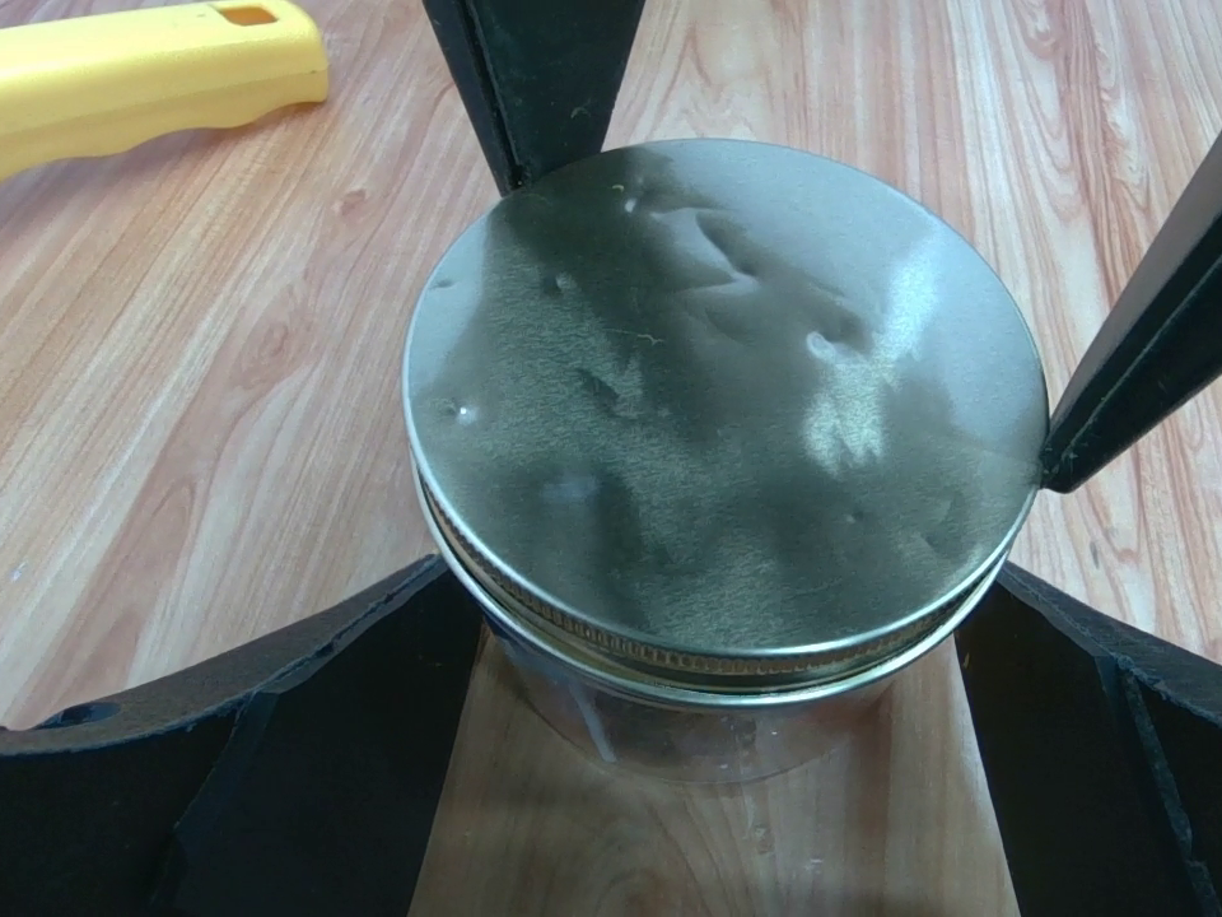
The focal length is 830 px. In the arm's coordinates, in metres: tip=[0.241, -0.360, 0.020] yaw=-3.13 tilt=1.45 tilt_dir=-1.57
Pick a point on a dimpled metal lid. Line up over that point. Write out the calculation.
Dimpled metal lid: pixel (717, 401)
Spot straight below the gripper: (716, 571)
Offset right in the picture ≈ -0.002 m
Offset up in the picture ≈ -0.005 m (measured parallel to the ground, though from here the point appears above the landing spot)
Picture right, in the arm's axes = (cos(yaw), sin(yaw)) = (cos(-3.13), sin(-3.13)) = (-1.000, -0.012)
Picture up, in the arm's axes = (-sin(yaw), cos(yaw)) = (0.012, -1.000)
Move = offset right * picture right + offset up * picture up = -0.002 * (-1.000, -0.012) + (-0.005) * (0.012, -1.000) = (0.002, 0.005) m
Goal = tip + move = (0.241, -0.360) + (0.002, 0.005) = (0.243, -0.355) m
Distance to move = sqrt(0.002^2 + 0.005^2) = 0.005 m
Lined up before the move (within 0.02 m)? 0.005 < 0.02, so yes
